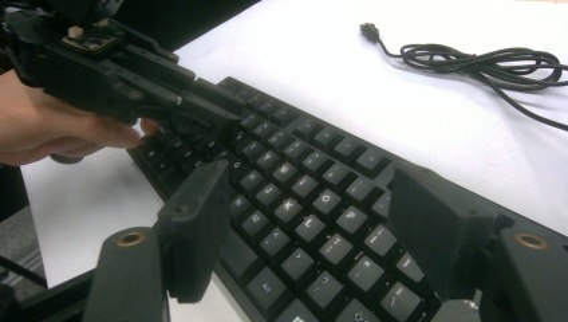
What is the depth value of the spot at pixel (144, 32) in inches?
Roughly 18.4 in.
What margin of depth does the spot at pixel (126, 152) have over the spot at pixel (103, 46) in inches?
Roughly 4.4 in.
For the log: distance between the spot at pixel (201, 14) and the spot at pixel (126, 152) in inches?
Roughly 12.7 in.
Can you tell how much farther the camera is from the spot at pixel (201, 14) than from the spot at pixel (271, 254) in inches?
Roughly 13.5 in.
What's the extra depth of the spot at pixel (200, 157) beyond the spot at pixel (391, 220) in inches?
Roughly 5.2 in.
how far apart the spot at pixel (391, 220) and the spot at pixel (271, 254)
Give it in inches.
Roughly 3.1 in.
